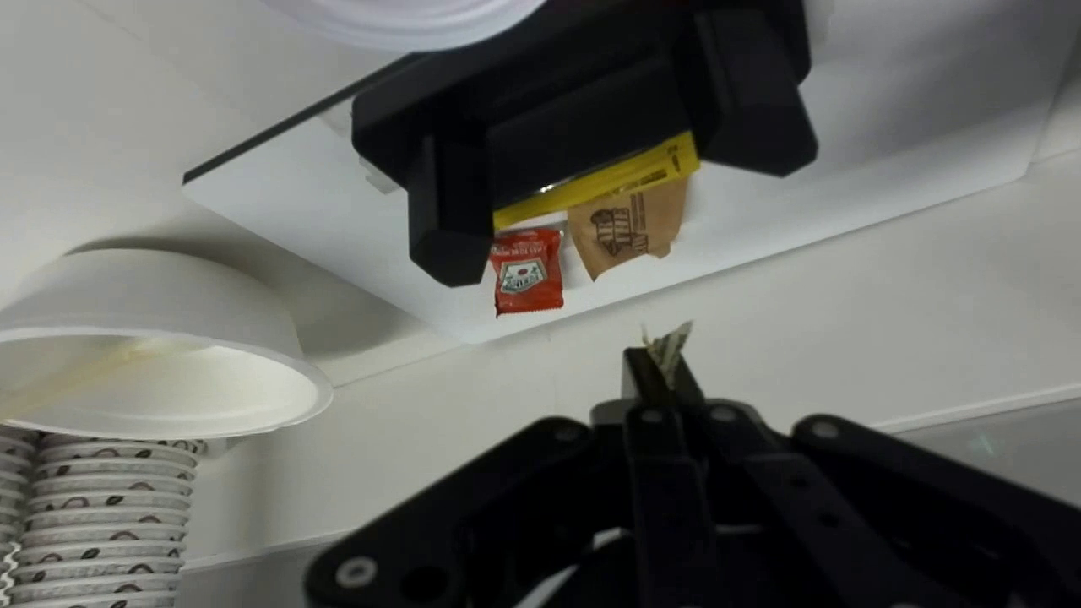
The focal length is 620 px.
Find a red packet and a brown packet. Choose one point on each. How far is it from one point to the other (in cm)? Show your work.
Red packet: pixel (524, 250), depth ≈ 26.8 cm
Brown packet: pixel (621, 226), depth ≈ 26.0 cm
Difference across the image ≈ 4.2 cm
Depth difference = 26.8 - 26.0 = 0.8 cm
Distance = √(difference across the image² + depth difference²) = √(4.2² + 0.8²) = 4.3 cm
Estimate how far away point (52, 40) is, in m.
0.173
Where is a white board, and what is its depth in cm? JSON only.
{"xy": [932, 83], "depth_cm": 21.8}
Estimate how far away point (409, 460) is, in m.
0.392
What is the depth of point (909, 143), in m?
0.248
